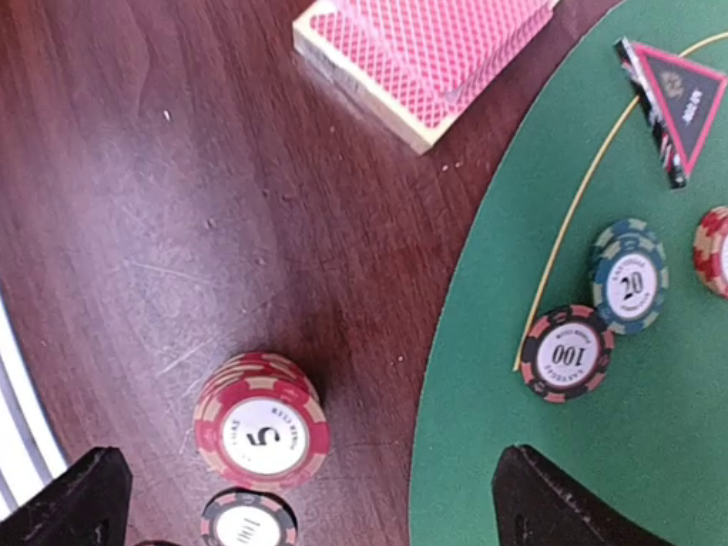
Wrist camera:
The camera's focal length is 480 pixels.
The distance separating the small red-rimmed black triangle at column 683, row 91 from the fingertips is 210 millimeters.
